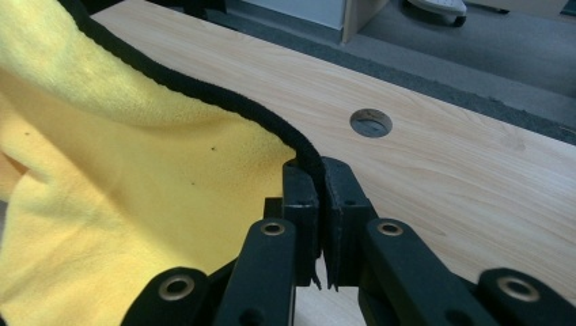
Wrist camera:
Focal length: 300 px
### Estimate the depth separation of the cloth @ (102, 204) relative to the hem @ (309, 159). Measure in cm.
13.3

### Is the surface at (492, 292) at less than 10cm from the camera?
yes

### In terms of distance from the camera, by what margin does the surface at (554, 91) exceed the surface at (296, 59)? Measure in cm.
82.6

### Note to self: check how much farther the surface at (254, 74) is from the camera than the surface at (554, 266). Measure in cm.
17.5

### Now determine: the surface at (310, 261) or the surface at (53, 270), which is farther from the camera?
surface at (53, 270)

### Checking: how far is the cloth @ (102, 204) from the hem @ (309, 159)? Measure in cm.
20.4

